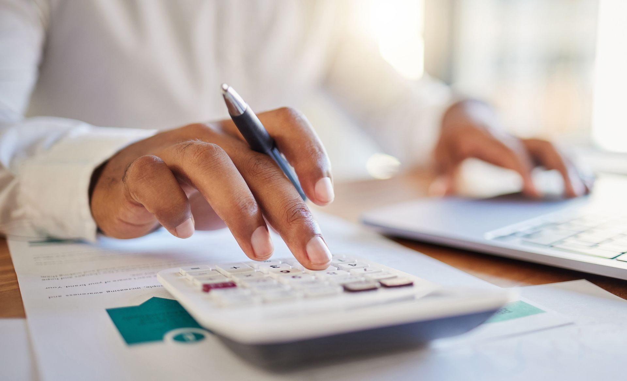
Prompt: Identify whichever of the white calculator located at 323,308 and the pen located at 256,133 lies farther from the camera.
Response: Of the white calculator located at 323,308 and the pen located at 256,133, the more distant from the viewpoint is the pen.

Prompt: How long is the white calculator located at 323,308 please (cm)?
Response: The actual length of the white calculator located at 323,308 is close to 15.1 centimetres.

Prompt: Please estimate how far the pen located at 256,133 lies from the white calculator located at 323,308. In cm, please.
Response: The estimated distance from the white calculator located at 323,308 to the pen located at 256,133 is 15.5 centimetres.

